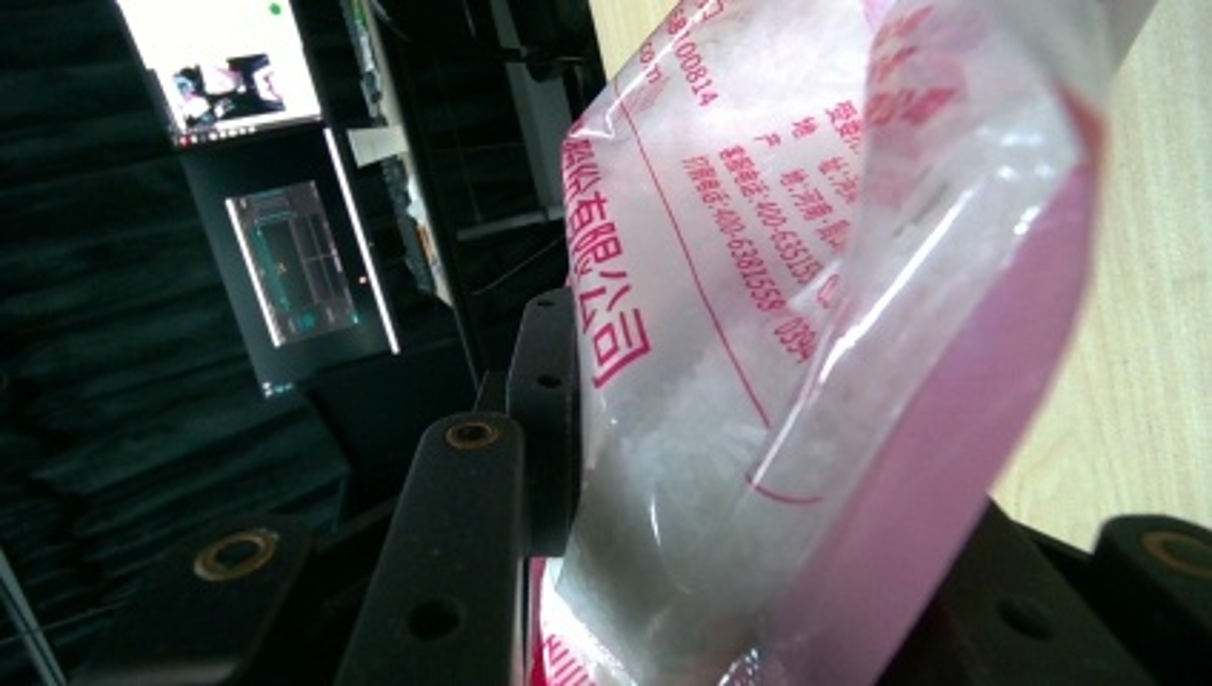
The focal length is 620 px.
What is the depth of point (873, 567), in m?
0.06
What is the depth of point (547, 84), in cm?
149.6
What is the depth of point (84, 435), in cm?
202.6
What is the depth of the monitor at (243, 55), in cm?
148.4
